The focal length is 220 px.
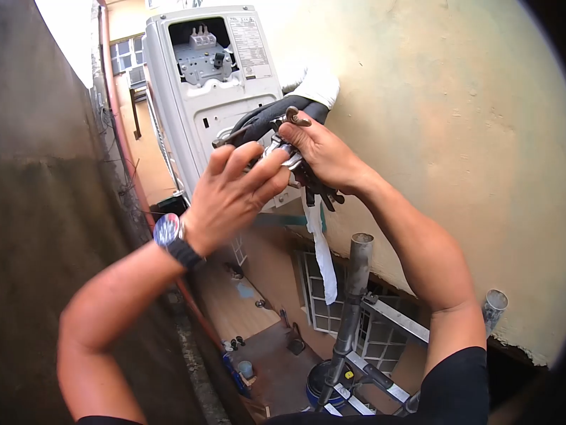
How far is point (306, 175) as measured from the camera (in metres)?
0.33

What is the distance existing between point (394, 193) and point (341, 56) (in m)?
0.33

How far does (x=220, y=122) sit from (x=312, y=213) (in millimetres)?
242

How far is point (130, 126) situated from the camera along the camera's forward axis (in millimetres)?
1900

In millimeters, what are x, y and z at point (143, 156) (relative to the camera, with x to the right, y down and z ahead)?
(-1529, -623, 1993)

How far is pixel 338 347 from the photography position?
26.34 inches

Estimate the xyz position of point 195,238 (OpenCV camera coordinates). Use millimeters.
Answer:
(-103, 32, 245)

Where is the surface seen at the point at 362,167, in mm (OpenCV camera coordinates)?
(99, -55, 254)

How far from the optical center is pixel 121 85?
5.642 feet

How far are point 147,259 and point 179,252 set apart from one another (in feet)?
0.14

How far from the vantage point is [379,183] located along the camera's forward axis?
249 millimetres

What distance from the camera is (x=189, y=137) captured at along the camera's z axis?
30.6 centimetres

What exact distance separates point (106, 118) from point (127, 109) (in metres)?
0.35

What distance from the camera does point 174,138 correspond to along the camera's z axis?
1.005ft

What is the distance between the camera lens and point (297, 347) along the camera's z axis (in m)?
3.23

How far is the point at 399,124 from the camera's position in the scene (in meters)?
0.35
